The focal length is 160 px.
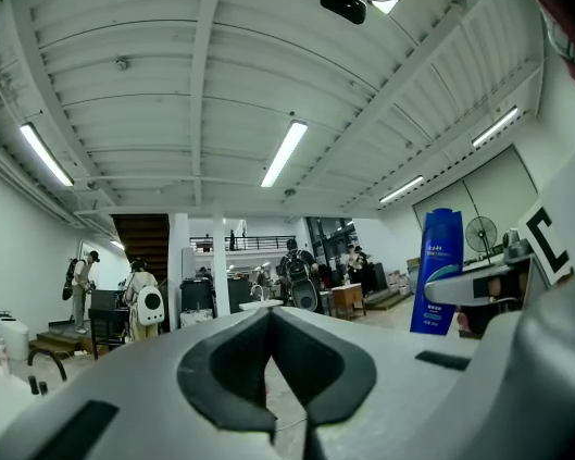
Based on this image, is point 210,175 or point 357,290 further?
point 357,290

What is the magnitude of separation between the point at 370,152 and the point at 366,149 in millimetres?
134

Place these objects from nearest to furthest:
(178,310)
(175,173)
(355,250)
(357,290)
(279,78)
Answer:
(279,78), (175,173), (178,310), (357,290), (355,250)

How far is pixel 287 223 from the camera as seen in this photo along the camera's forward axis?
18.800ft

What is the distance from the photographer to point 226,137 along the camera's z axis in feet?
5.899

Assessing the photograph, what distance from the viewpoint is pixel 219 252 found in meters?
2.779

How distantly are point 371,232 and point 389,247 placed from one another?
2.627 feet

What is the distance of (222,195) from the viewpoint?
301.6 centimetres

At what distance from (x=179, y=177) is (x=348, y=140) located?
2.417 m

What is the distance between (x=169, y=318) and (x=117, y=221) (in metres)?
2.367

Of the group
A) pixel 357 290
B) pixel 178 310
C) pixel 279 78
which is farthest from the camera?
pixel 357 290

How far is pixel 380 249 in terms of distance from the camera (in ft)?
16.946

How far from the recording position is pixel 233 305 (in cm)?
274.5

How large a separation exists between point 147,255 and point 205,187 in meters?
2.552

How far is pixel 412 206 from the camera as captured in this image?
459.1cm

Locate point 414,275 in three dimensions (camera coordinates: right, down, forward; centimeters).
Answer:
(360.9, 128.4, 401.7)

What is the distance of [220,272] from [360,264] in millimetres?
3643

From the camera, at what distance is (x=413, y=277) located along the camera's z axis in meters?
4.029

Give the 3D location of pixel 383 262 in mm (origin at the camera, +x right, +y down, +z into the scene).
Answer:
(3184, 1080, 5084)

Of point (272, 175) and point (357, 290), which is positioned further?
point (357, 290)

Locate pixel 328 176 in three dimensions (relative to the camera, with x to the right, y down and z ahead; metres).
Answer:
(0.818, -1.033, 3.091)

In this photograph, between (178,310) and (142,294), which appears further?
(178,310)

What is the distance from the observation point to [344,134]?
6.739 feet
